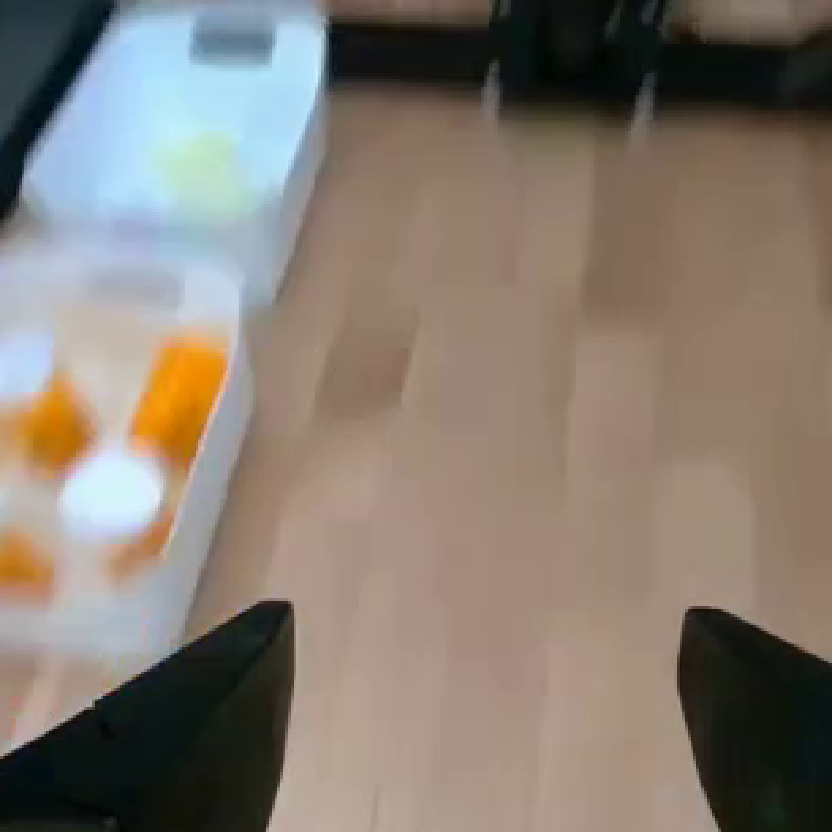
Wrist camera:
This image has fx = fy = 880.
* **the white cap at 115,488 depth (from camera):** 383 millimeters
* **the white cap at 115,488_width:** 45 millimeters
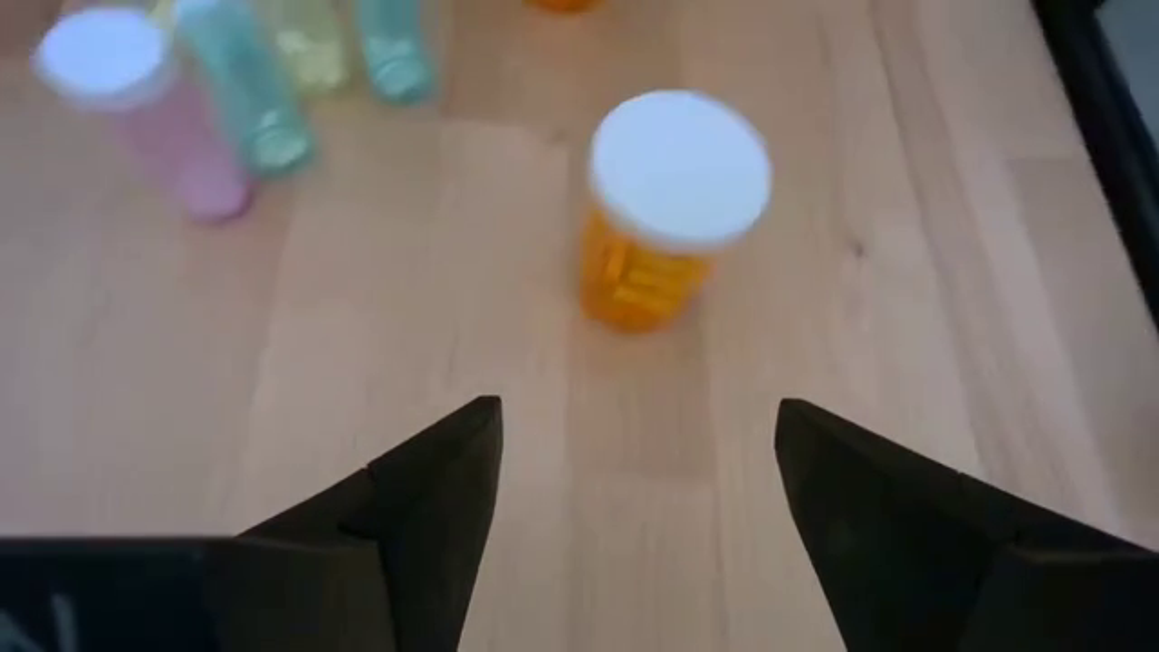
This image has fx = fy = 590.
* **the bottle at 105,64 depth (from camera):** 139 millimeters
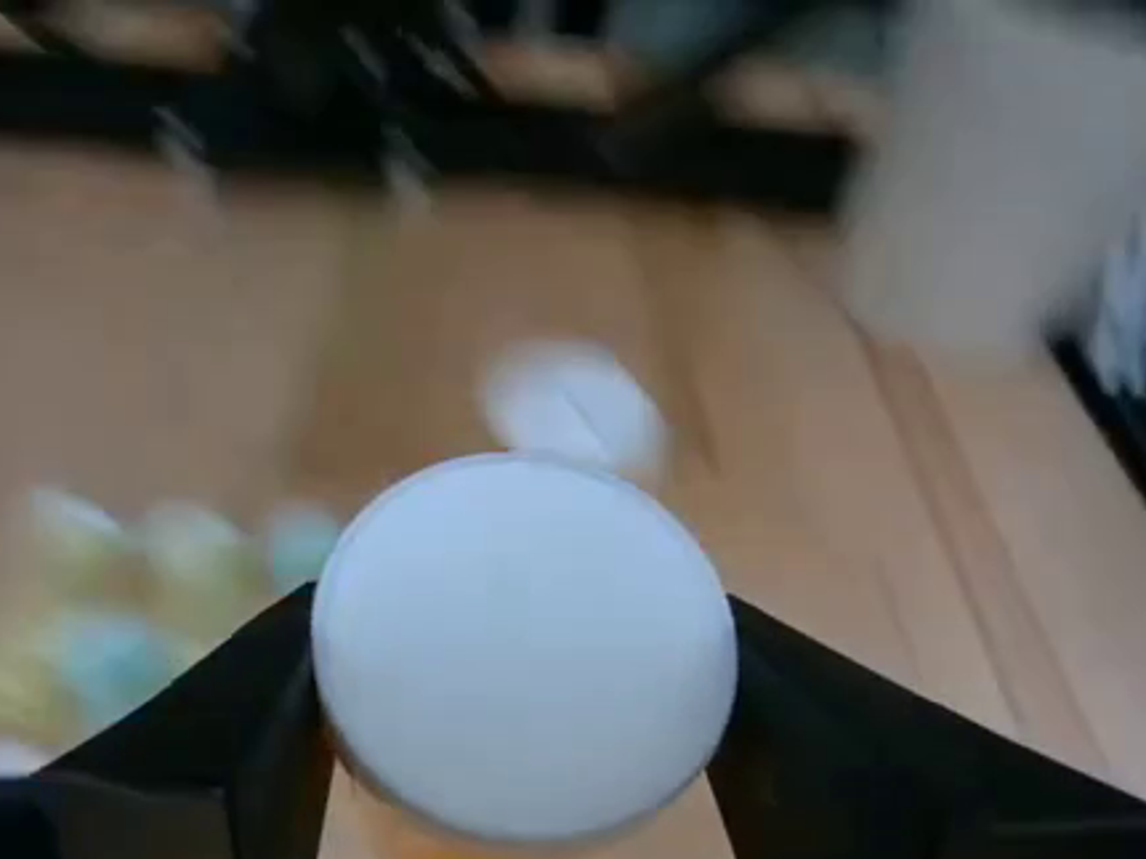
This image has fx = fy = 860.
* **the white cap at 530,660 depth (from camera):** 87 millimeters
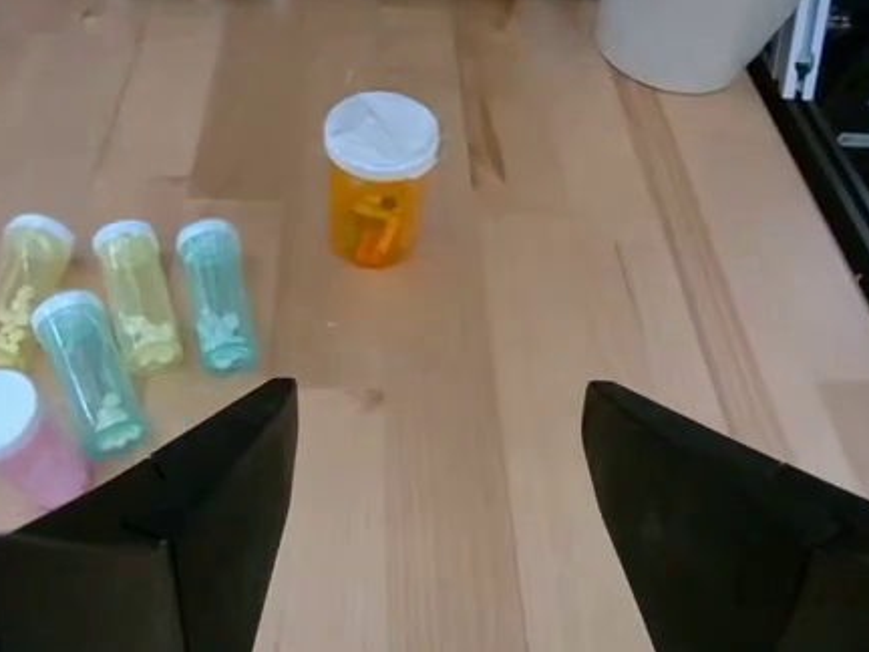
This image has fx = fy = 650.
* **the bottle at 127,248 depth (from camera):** 269 millimeters
